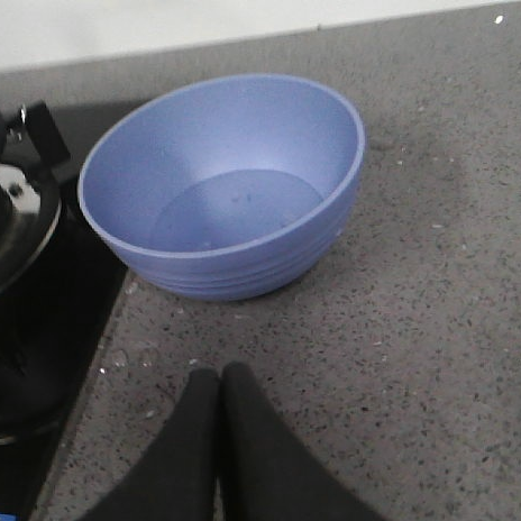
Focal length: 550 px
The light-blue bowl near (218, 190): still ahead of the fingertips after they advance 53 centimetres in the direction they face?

nope

